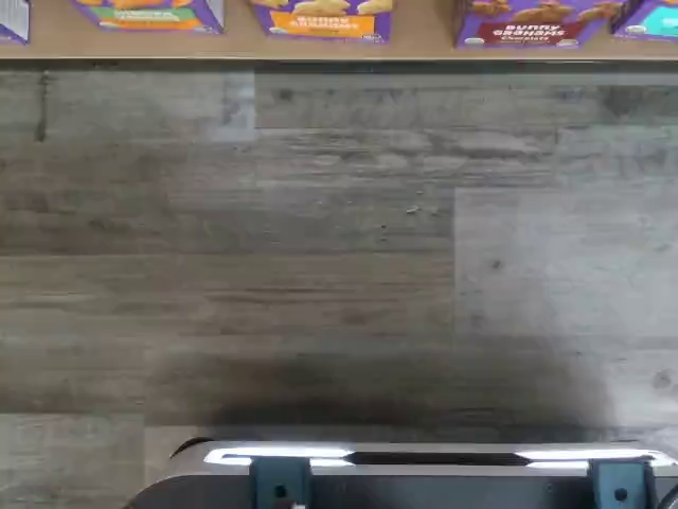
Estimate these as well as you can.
Input: What's the camera's distance to the purple box at (x=530, y=23), in centimeters? Leave out the unit.
Output: 64.1
Input: Is it more than 50 cm from the camera to the point at (x=243, y=353)? Answer yes or no.
Output: Yes
Input: At what distance from the camera does the point at (x=57, y=195) appear, in centimeters? Leave out the unit.
Output: 80.4
Input: Can you measure the purple box at (x=530, y=23) to the tan board at (x=425, y=46), in centimeters? Leave out the unit.
Output: 12.6
Input: Say the depth of the tan board at (x=425, y=46). In centimeters, please. Leave out the unit.
Output: 72.4
